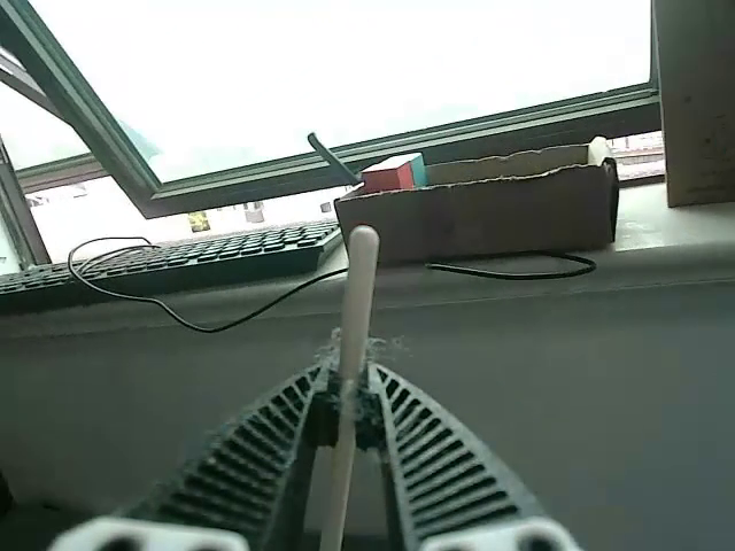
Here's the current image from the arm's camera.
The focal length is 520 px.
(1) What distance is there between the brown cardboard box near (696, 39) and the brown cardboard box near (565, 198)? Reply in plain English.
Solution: About 15.0 cm apart.
